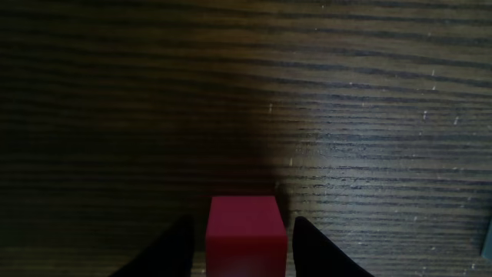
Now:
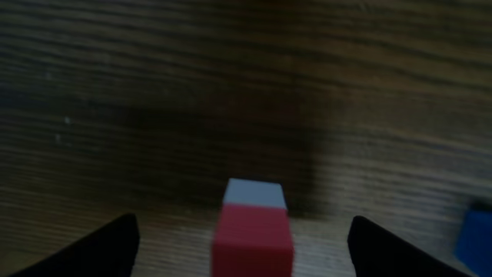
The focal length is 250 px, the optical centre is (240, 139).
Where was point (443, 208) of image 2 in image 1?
out of view
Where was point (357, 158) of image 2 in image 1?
out of view
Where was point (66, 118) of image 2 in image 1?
[290, 159]
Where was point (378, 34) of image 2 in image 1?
out of view
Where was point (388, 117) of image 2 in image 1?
out of view
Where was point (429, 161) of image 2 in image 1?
out of view
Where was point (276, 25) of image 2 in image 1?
out of view
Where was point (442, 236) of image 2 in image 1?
out of view
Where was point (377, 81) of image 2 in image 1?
out of view
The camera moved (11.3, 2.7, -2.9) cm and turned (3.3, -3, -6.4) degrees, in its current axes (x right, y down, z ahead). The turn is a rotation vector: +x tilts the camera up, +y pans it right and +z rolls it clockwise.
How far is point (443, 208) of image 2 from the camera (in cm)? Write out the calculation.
Match in image 1: out of view, so can't triangulate
Depth by eye ≈ 12.3 cm
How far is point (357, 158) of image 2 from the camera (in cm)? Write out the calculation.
Match in image 1: out of view, so can't triangulate
Depth by eye ≈ 12.1 cm
